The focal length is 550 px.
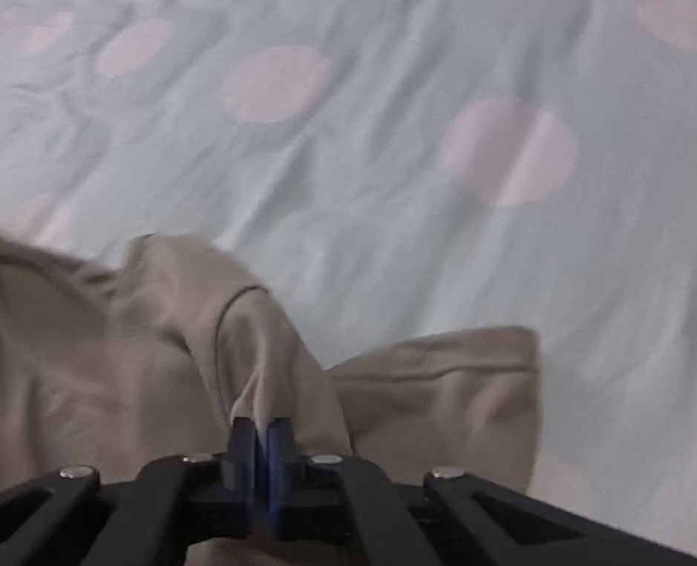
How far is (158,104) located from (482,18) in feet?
0.735

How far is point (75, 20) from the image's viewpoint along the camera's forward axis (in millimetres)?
460

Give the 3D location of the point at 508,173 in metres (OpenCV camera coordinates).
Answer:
(0.080, -0.054, 0.265)

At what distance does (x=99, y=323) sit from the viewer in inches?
9.14

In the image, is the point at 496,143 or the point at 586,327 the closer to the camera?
the point at 586,327

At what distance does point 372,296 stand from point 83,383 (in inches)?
5.04

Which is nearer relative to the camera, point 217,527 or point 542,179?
point 217,527

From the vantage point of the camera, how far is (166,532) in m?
0.069

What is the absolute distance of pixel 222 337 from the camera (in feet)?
0.551

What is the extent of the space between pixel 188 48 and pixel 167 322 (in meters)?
0.273

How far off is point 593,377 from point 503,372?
43mm

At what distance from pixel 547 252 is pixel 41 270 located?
0.254 meters

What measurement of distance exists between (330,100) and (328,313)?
0.140 m

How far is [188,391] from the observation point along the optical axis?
18.1 centimetres

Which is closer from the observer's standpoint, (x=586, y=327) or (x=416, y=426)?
(x=416, y=426)

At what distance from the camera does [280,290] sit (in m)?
0.253

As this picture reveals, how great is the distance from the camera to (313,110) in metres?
0.313

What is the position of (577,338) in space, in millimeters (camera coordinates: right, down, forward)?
(95, 22, 217)

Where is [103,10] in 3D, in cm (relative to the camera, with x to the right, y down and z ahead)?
(-22.4, -26.6, 45.3)

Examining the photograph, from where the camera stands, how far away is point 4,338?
0.238 m

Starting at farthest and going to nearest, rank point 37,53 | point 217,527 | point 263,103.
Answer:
point 37,53, point 263,103, point 217,527

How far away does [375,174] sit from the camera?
0.917 ft

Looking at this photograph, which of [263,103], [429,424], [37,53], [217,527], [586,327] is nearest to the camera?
[217,527]
